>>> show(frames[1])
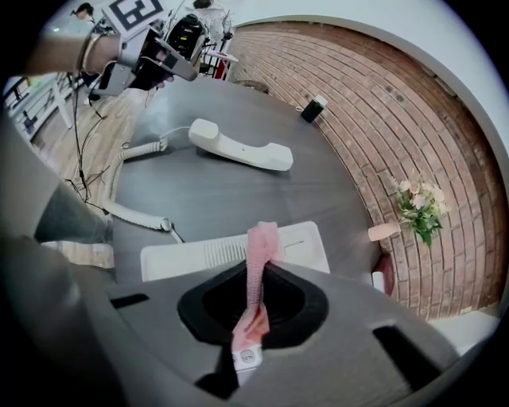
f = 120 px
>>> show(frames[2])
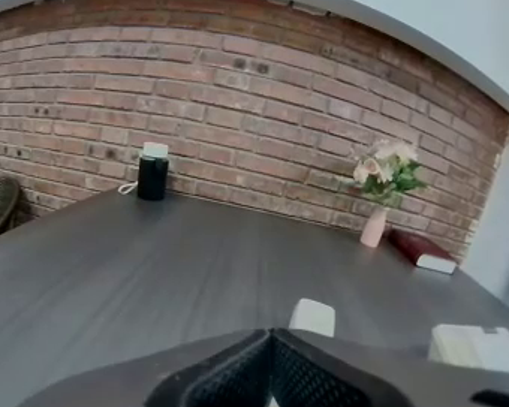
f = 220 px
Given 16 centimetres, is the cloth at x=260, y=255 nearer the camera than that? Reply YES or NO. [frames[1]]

YES.

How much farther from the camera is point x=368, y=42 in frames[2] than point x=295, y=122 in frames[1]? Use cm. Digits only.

12.6

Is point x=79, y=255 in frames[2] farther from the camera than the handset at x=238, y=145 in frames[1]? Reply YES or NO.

YES.

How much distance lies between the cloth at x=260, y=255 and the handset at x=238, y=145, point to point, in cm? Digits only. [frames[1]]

20.0

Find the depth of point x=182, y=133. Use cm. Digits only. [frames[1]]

19.7

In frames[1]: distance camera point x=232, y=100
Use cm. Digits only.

33.3

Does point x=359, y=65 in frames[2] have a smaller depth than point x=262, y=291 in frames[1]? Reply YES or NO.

NO.

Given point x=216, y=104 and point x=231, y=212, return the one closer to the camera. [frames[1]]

point x=231, y=212

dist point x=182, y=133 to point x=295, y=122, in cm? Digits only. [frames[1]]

48.1

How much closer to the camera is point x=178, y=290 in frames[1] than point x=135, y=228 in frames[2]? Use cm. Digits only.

39.1

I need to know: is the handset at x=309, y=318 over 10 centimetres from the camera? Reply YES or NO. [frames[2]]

YES.

